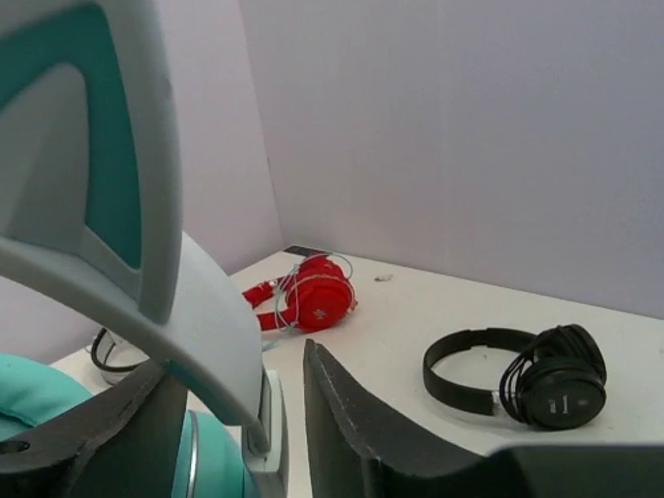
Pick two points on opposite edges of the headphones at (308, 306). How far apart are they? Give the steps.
Real span ≈ 9.0 cm
Endpoints: (290, 273), (321, 330)
Span in the image = √((321 − 290)² + (330 − 273)²) = 65 px
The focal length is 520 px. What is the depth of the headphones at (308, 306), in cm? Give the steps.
Depth = focal length × real span ÷ span in the image = 520 × 9.0 ÷ 65 = 72.0 cm
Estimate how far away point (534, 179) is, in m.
0.636
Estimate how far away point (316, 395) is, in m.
0.112
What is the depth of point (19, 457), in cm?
6.8
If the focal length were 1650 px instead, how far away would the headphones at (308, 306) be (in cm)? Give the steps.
Depth = focal length × real span ÷ span in the image = 1650 × 9.0 ÷ 65 = 228.5 cm
